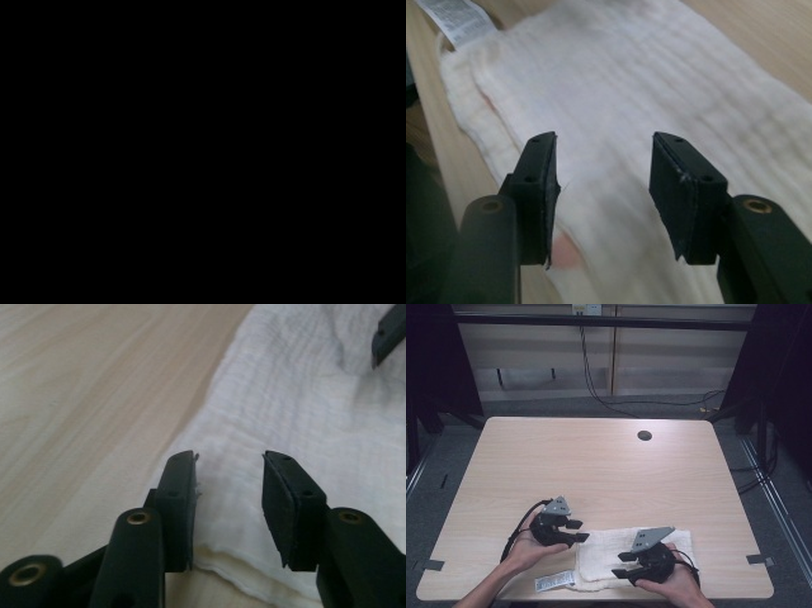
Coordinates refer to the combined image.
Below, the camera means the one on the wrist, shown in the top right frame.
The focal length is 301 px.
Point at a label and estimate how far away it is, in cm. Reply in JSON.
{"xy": [452, 8], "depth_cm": 22.0}
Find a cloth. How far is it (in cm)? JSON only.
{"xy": [631, 76], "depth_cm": 16.6}
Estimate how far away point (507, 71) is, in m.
0.181
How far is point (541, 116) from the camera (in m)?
0.162
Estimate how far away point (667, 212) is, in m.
0.082
